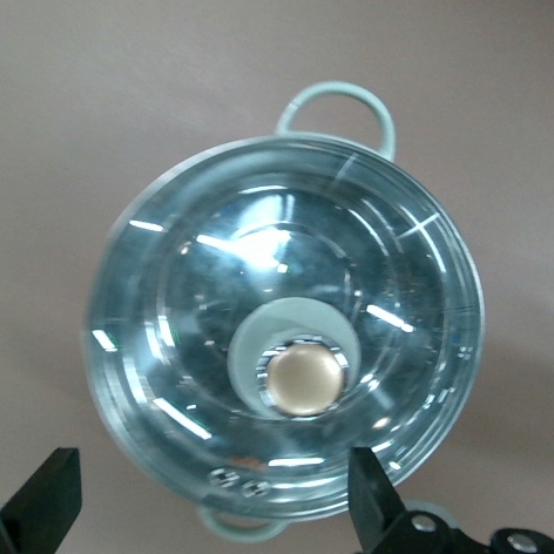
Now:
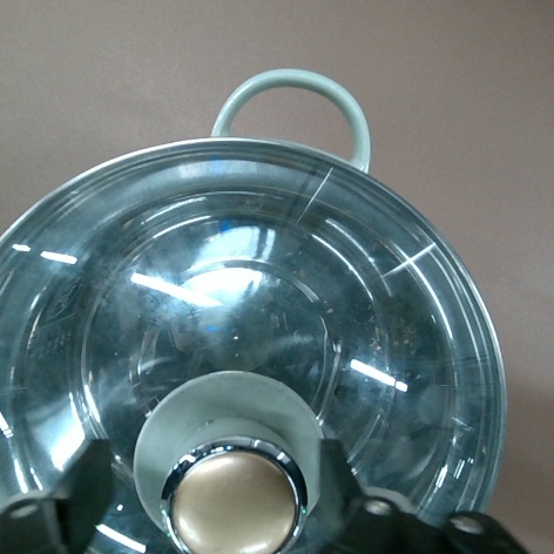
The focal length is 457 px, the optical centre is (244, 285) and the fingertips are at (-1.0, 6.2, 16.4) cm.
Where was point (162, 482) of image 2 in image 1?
[254, 368]
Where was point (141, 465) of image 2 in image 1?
[236, 359]
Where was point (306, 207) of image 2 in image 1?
[342, 184]
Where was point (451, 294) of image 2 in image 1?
[448, 252]
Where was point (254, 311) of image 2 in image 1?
[295, 263]
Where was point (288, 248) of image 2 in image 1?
[323, 214]
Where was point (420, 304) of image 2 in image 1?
[424, 261]
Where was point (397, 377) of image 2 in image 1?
[403, 320]
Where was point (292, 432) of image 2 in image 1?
[338, 338]
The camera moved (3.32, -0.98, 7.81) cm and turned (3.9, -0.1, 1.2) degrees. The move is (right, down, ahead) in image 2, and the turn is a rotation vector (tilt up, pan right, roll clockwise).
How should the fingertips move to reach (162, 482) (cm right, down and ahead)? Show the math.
In image 1: (254, 368)
Lens distortion: small
Without the rotation = (254, 368) rotated by (-3.9, 0.1, -1.2) degrees = (257, 400)
Disparity in x = 257 - 162 = 95 px
Pixels from centre = 257 - 244 = 13 px
Depth = (focal length × move right - pixels from centre × move ahead) / disparity = (457 × 3.32 - 13 × 7.81) / 95 = (1517.24 - 101.53) / 95 = 1415.71 / 95 = 14.9 cm
Right of the camera = (x - centre x) × depth / focal length = (162 - 244) × 14.9 / 457 = -2.7 cm
Down from the camera = (y - centre y) × depth / focal length = (482 - 285) × 14.9 / 457 = 6.4 cm
From the fingertips = (right, down, depth) - fingertips = (-2.7, 6.4, 14.9) - (-1.0, 6.2, 16.4) = (-1.7, 0.2, -1.5) cm
Is that point where the fingertips would close? yes
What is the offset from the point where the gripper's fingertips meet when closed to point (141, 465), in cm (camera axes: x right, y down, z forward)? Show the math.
In image 1: (236, 359)
Lens distortion: small
Without the rotation = (236, 359) rotated by (-3.9, 0.1, -1.2) degrees = (239, 391)
Disparity in x = 239 - 141 = 98 px
Pixels from centre = 239 - 244 = -5 px
Depth = (focal length × move right - pixels from centre × move ahead) / disparity = (457 × 3.32 - (-5) × 7.81) / 98 = (1517.24 - (-39.05)) / 98 = 1556.29 / 98 = 15.9 cm
Right of the camera = (x - centre x) × depth / focal length = (141 - 244) × 15.9 / 457 = -3.6 cm
Down from the camera = (y - centre y) × depth / focal length = (465 - 285) × 15.9 / 457 = 6.3 cm
From the fingertips = (right, down, depth) - fingertips = (-3.6, 6.3, 15.9) - (-1.0, 6.2, 16.4) = (-2.6, 0.1, -0.5) cm
Is that point where the fingertips would close? maybe
